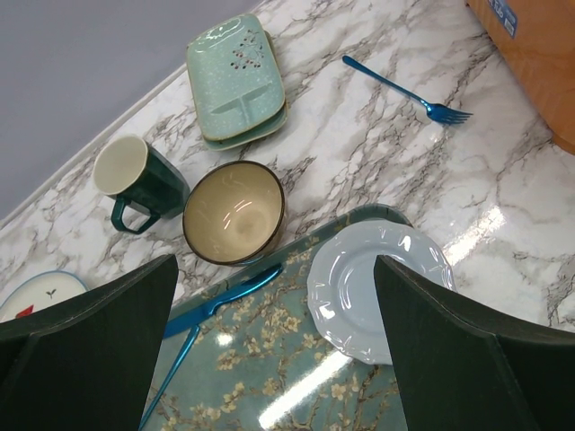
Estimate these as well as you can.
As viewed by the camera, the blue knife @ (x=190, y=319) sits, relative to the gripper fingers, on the left.
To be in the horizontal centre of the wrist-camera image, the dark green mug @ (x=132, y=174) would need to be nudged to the right.
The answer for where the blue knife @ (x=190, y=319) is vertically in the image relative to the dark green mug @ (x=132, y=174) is down.
